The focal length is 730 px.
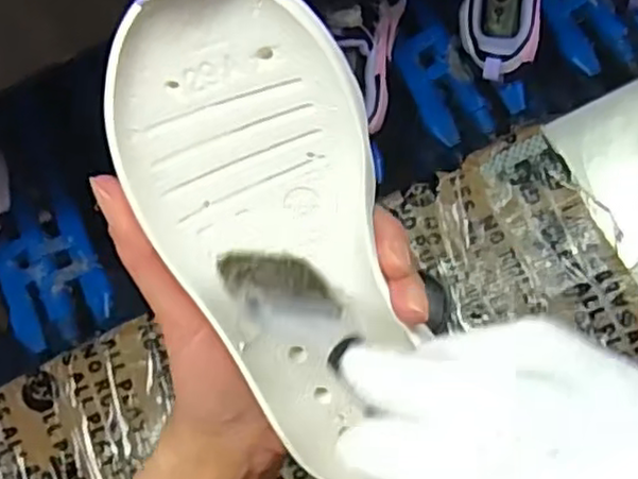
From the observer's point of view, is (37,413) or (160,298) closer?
(160,298)

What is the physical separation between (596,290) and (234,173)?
0.40m

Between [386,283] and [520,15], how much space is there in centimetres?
40.9

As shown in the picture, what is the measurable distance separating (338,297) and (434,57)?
0.44 metres

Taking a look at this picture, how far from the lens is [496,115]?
63.8cm

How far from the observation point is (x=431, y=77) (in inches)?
25.95

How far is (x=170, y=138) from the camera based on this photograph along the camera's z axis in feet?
0.82

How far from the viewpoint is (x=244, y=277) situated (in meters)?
0.26

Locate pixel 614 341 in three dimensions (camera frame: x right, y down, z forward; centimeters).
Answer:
(23.6, 8.1, 55.5)

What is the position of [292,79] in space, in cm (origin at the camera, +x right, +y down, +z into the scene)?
(-0.8, -5.2, 24.2)

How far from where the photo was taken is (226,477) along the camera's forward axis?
30.0 centimetres

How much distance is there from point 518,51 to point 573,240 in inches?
6.35

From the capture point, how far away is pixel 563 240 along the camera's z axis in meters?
0.58

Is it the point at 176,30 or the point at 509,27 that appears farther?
the point at 509,27

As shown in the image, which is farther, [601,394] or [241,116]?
[241,116]

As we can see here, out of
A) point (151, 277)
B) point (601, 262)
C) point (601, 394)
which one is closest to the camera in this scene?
point (601, 394)

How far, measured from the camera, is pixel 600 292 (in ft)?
1.85

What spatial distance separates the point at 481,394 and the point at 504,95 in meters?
0.48

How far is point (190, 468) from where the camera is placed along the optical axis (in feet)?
0.98

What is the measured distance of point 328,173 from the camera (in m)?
0.26

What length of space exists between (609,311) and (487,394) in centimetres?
39.0

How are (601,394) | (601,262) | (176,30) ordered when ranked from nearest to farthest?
(601,394), (176,30), (601,262)

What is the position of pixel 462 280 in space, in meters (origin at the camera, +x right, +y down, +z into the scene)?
(0.118, 0.034, 0.587)
